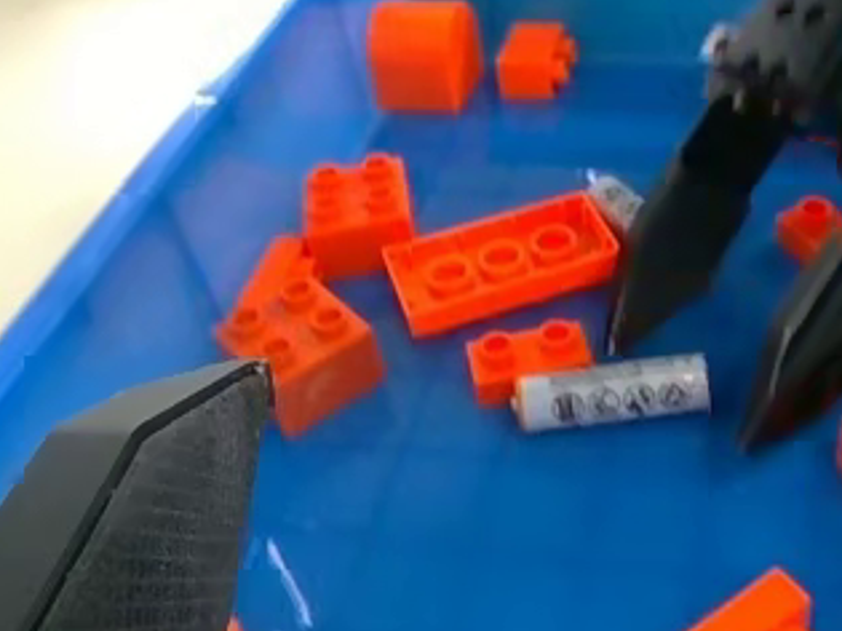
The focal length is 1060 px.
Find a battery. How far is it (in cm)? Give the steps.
Location: (608, 394)
Edges: (512, 406), (705, 381)
Size in pixels = √((705 − 512)² + (406 − 381)²) = 195 px
Actual size ≈ 4.5 cm
Depth = focal length × actual size ÷ size in pixels = 1060 × 4.5 ÷ 195 = 24.5 cm
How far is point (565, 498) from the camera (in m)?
0.239
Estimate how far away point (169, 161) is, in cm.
25.3
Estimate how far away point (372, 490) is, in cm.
24.6
